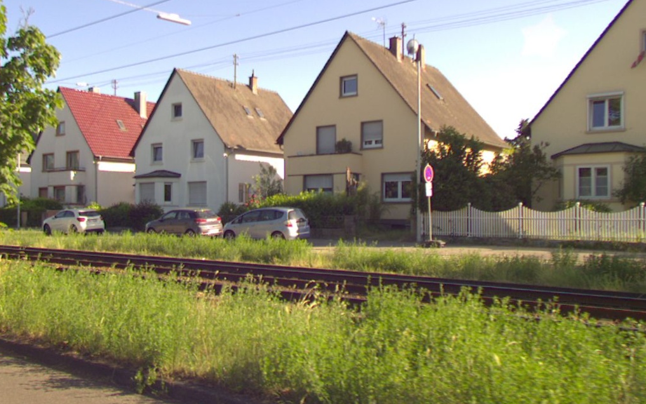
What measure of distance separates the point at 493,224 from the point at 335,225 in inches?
269

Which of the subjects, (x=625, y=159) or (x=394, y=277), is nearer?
(x=394, y=277)

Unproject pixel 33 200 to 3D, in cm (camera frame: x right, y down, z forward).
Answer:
(-2478, -11, 5150)

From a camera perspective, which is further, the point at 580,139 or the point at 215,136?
the point at 215,136

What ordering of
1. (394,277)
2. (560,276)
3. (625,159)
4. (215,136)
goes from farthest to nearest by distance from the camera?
(215,136), (625,159), (394,277), (560,276)

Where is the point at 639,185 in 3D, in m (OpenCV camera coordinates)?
(11.56, -0.61, 25.58)

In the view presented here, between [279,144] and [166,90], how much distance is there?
8.93 m

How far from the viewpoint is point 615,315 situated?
10530 mm

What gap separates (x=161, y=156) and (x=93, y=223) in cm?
1169

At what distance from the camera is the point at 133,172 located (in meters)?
50.5

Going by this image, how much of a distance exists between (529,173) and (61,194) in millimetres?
34923

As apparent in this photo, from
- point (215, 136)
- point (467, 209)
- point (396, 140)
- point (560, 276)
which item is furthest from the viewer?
point (215, 136)

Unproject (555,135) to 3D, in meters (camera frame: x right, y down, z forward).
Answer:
(9.91, -2.80, 29.34)

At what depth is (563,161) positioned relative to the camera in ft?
91.5

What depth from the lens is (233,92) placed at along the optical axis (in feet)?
153

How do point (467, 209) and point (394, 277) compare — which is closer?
point (394, 277)

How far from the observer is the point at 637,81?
27.7m

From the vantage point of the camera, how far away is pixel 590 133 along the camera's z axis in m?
28.7

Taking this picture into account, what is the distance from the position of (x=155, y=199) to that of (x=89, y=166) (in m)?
9.56

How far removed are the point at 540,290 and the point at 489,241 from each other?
1269 centimetres

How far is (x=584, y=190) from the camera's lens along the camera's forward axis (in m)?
27.7

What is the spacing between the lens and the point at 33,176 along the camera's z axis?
51.5 meters

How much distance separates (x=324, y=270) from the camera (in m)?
15.3
